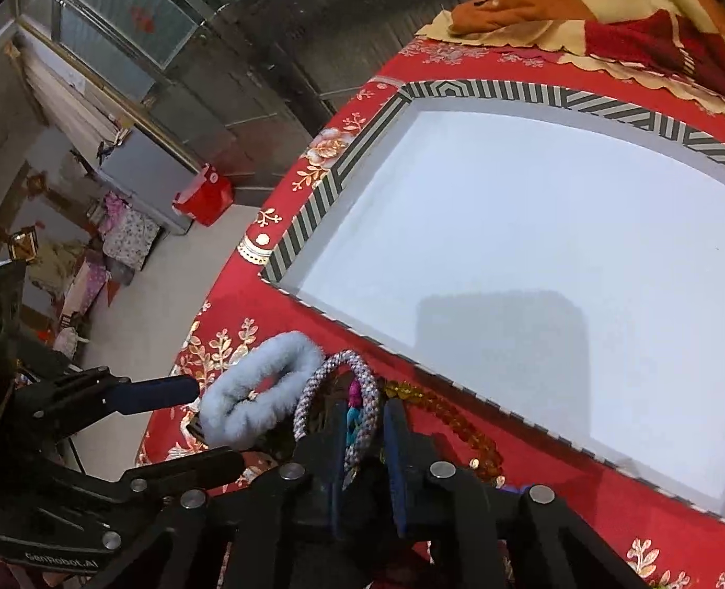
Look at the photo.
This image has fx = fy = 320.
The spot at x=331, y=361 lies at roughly 16 centimeters from the camera.
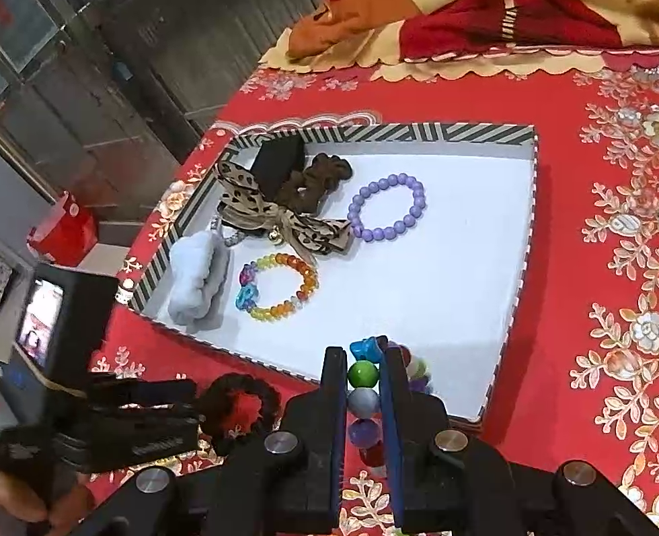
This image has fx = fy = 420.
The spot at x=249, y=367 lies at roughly 31 centimeters from the camera.
